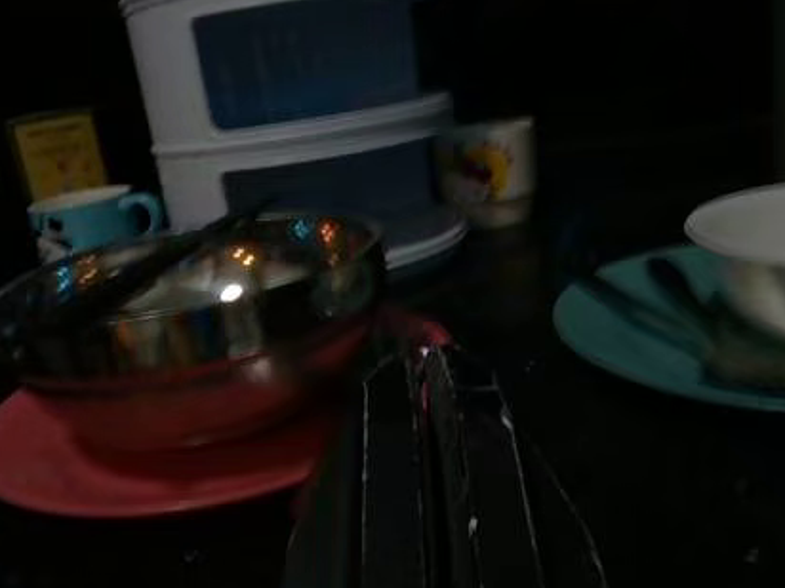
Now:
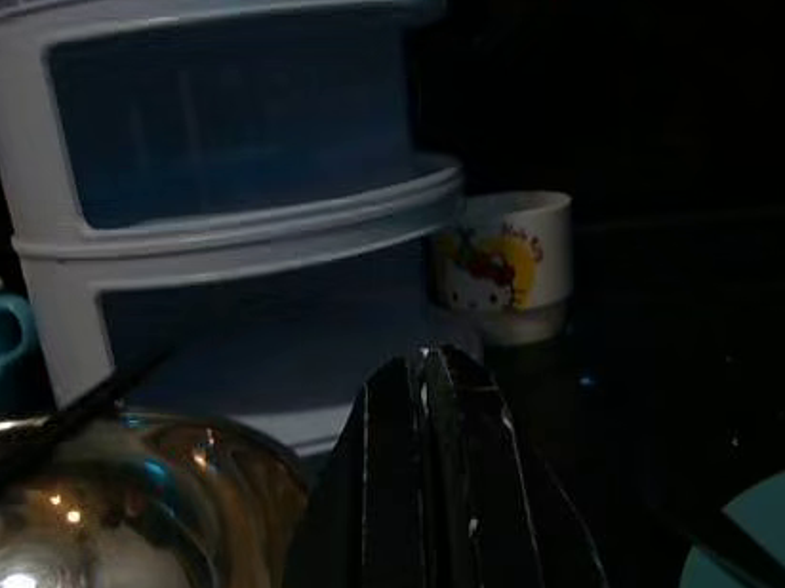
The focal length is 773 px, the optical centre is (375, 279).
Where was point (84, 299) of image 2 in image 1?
[212, 177]
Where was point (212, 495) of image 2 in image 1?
[318, 239]
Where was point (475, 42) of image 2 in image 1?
[464, 12]
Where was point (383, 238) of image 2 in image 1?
[400, 138]
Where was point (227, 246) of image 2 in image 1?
[303, 141]
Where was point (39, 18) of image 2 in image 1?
[186, 0]
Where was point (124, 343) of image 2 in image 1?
[235, 210]
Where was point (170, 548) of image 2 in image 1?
[298, 265]
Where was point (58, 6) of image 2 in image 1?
out of view
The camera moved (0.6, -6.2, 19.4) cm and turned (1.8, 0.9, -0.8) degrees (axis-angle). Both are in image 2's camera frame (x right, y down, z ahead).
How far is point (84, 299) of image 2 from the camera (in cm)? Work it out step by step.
Match in image 1: (212, 177)
Lens distortion: small
With the camera's turn undone = (212, 177) rotated by (-1.8, -0.9, 0.8) degrees = (201, 199)
Parallax in x = 201 − 84 = 117 px
Pixels from centre = 201 − 375 = -174 px
Depth = (focal length × move right − pixels from centre × move ahead) / parallax = (773 × 0.6 − (-174) × 19.4) / 117 = (463.8 − (-3375.6)) / 117 = 3839.4 / 117 = 32.8 cm
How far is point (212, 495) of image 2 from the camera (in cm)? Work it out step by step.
Match in image 1: (318, 239)
Lens distortion: small
With the camera's turn undone = (318, 239) rotated by (-1.8, -0.9, 0.8) degrees = (306, 262)
Parallax in y = 262 − 495 = -233 px
Pixels from centre = 262 − 279 = -17 px
Depth = (focal length × move down − pixels from centre × move ahead) / parallax = (773 × (-6.2) − (-17) × 19.4) / (-233) = (-4792.6 − (-329.8)) / (-233) = -4462.8 / (-233) = 19.2 cm
